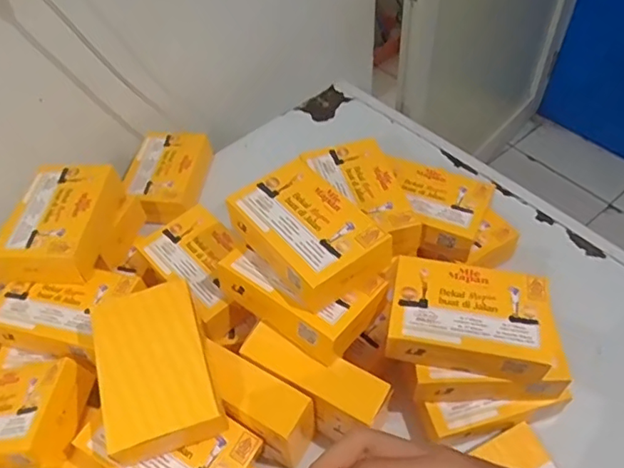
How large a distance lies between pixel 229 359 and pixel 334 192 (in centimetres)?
21.0

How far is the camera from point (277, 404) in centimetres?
55.5

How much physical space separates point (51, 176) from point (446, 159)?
60.9cm

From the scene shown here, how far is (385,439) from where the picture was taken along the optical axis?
327 mm

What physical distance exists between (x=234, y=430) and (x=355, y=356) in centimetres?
16.4

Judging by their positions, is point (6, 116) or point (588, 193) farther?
point (588, 193)

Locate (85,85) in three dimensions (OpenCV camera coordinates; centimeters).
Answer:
(-35.6, -23.3, 87.7)

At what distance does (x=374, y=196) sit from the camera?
0.68m

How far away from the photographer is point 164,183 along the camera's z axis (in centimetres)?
86.1

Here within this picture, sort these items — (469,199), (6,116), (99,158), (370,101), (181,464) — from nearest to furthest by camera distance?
(181,464) < (469,199) < (6,116) < (99,158) < (370,101)

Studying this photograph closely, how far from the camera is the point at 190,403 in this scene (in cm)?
51.5

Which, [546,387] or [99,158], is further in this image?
[99,158]

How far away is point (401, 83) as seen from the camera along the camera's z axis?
4.890ft

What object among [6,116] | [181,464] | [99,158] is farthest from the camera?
[99,158]

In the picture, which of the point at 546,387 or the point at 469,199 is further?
the point at 469,199

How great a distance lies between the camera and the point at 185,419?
0.51 metres

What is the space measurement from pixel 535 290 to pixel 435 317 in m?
0.11

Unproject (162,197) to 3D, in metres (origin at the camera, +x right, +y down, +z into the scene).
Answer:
(-0.227, -0.056, 0.846)

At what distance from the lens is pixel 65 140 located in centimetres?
88.8

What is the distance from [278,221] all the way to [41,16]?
19.36 inches

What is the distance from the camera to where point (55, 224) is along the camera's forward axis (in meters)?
0.68

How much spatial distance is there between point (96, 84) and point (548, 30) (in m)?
2.19

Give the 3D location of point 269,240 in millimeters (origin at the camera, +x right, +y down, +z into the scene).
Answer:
(-43, 7, 570)
